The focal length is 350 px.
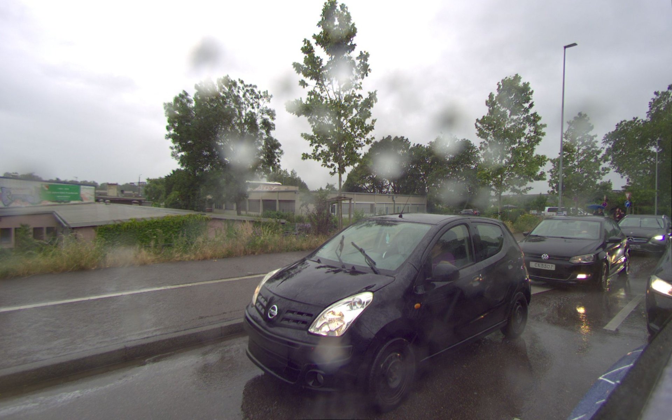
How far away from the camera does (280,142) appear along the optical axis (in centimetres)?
3717

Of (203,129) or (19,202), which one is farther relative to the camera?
(19,202)

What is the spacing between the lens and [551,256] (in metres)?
6.82

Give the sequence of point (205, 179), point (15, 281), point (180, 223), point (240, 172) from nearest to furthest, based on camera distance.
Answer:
point (15, 281), point (180, 223), point (205, 179), point (240, 172)

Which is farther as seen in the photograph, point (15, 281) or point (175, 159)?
point (175, 159)

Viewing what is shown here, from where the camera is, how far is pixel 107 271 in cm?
655

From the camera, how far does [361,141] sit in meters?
12.8

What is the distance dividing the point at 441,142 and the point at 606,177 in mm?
39662

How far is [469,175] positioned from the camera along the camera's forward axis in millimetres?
62806

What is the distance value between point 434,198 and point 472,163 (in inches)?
520

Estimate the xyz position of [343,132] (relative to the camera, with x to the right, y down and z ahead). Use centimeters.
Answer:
(40, -230, 1131)

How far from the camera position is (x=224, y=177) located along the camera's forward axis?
33253 mm

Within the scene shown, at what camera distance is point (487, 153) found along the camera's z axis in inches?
791

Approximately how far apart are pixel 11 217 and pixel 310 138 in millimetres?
30111

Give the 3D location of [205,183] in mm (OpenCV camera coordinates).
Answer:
(-11600, -1995, 32131)

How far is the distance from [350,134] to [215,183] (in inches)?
922

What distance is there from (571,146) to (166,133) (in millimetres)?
35556

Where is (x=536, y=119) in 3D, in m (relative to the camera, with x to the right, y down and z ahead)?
(11.55, -4.70, 19.56)

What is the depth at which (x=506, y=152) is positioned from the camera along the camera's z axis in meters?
21.0

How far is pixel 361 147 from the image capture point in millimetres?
12864

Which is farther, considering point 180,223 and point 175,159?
point 175,159

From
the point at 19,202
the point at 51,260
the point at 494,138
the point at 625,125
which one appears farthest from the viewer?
the point at 625,125

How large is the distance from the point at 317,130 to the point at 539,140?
14773mm
